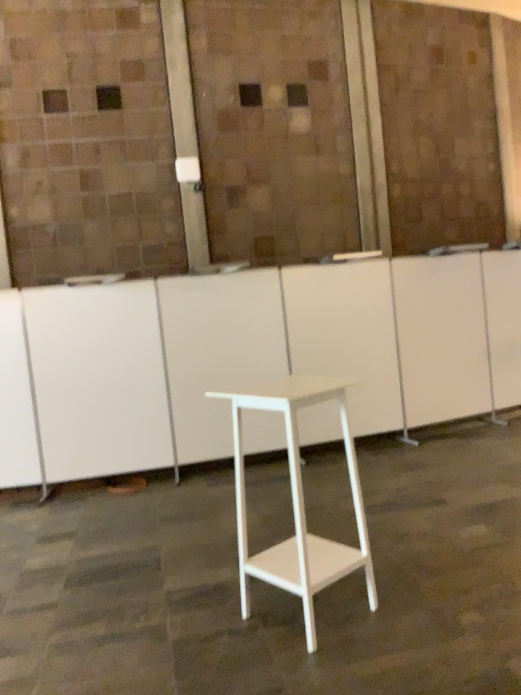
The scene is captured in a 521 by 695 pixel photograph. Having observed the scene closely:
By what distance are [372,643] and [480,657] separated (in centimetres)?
47

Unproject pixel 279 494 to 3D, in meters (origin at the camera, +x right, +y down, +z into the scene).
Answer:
(0.17, 1.29, 4.87)

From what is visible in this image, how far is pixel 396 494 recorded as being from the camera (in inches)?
181

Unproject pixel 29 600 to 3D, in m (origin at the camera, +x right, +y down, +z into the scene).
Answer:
(-1.35, 1.53, 3.44)

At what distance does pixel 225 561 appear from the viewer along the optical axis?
3711 mm

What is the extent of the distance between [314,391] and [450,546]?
1533 mm

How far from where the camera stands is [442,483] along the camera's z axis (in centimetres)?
475

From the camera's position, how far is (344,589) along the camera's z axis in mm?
3186

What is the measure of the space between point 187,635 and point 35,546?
6.31 feet

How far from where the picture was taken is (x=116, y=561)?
152 inches

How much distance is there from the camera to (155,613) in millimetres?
3141

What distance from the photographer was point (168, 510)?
4.78 meters

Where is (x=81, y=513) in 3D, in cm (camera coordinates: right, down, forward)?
(-150, 146, 493)

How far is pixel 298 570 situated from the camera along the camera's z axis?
2855mm

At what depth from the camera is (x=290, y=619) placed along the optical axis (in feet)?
9.73
